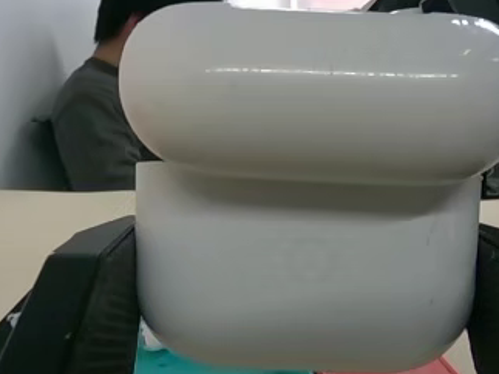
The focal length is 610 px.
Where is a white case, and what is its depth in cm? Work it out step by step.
Pixel: (311, 266)
Edge pixels: (314, 370), (328, 13)
Span in the image = √((328 - 314)² + (370 - 13)²) = 357 px
Real span ≈ 5.0 cm
Depth = focal length × real span / span in the image = 610 × 5.0 / 357 = 8.5 cm
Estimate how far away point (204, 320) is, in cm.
8.6
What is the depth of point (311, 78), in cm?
7.4
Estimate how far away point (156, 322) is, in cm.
8.8
